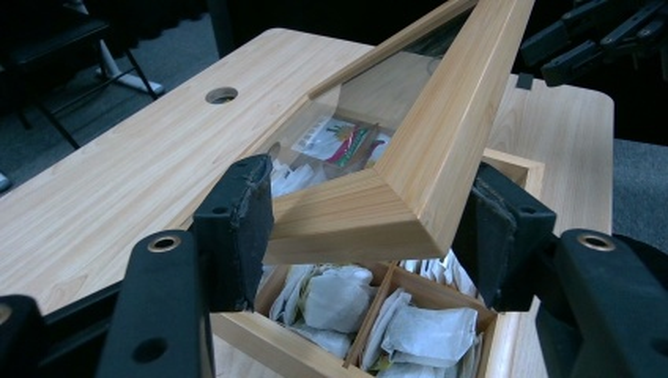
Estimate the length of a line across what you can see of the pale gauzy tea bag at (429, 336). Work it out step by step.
Actual size ≈ 5.3 cm
Opposite edges: (385, 335), (475, 338)
Apparent size = √((475 − 385)² + (338 − 335)²) = 90 px
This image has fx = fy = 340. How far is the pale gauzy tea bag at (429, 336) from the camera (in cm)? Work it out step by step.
Distance from the camera = focal length × actual size / apparent size = 340 × 5.3 / 90 = 20.0 cm
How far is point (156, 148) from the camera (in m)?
0.439
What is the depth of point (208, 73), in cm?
57.4
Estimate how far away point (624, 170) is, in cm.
122.9
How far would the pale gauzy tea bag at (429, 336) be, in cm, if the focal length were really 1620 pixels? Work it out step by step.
Distance from the camera = focal length × actual size / apparent size = 1620 × 5.3 / 90 = 95.4 cm
